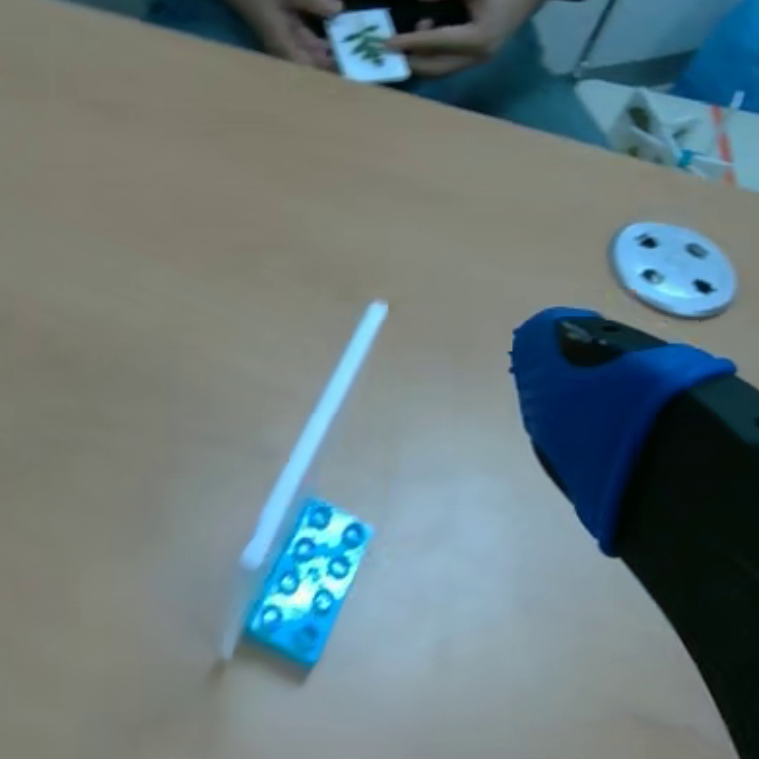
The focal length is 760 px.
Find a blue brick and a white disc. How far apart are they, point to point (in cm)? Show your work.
Blue brick: at (307, 579), depth ≈ 32.3 cm
White disc: at (674, 264), depth ≈ 46.7 cm
Gap across the image ≈ 27.4 cm
Depth gap = 46.7 - 32.3 = 14.4 cm
Distance = √(gap across the image² + depth gap²) = √(27.4² + 14.4²) = 31.0 cm
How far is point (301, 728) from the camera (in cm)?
30.8
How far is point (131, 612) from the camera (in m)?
0.329
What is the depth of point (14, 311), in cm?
41.0
